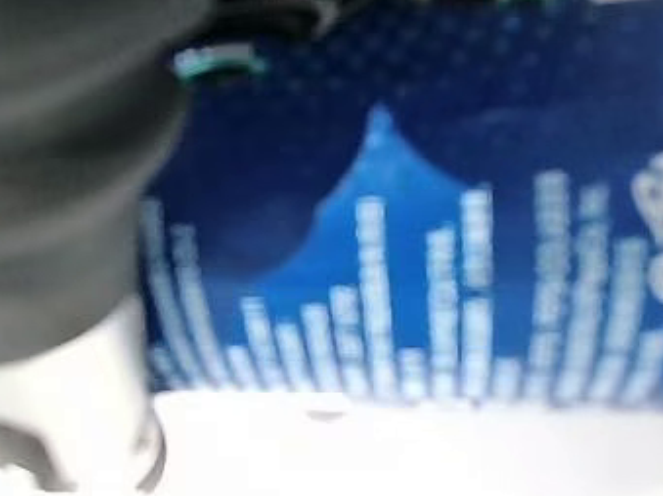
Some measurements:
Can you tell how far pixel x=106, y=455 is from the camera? 76 millimeters.
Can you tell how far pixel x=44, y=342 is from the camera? 60 millimeters.
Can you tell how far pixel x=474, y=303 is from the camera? 73 millimeters.
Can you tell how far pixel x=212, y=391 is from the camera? 88 millimeters.
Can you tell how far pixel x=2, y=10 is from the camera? 41 millimeters.
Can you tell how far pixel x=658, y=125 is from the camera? 77 millimeters.
